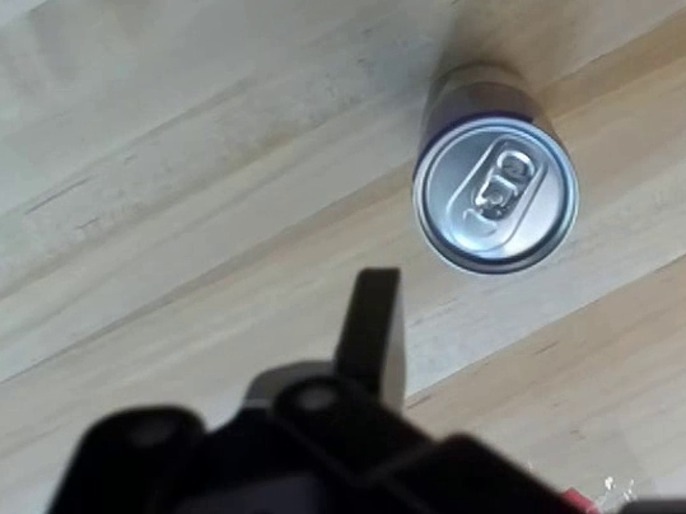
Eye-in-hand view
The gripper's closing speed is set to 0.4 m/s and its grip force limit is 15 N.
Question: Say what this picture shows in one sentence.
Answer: A black gripper reaches over a light wooden surface where a metal drink can stands upright.

Question: Which of these is closer to the viewer: point (668, 96) or the can seen at (497, 190)?
Answer: can seen at (497, 190)

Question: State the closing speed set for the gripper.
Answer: The closing speed is set to 0.4 m/s.

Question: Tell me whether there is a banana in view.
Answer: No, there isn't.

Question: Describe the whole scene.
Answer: A drink can with a silver top and pull tab stands on a pale wooden surface, seen from above. Blurry black gripper parts fill the bottom of the view. A bit of something red and some shiny, clear material show near the bottom right corner.

Question: Is point (64, 378) in front of point (662, 112), as seen from the camera?
Answer: nope

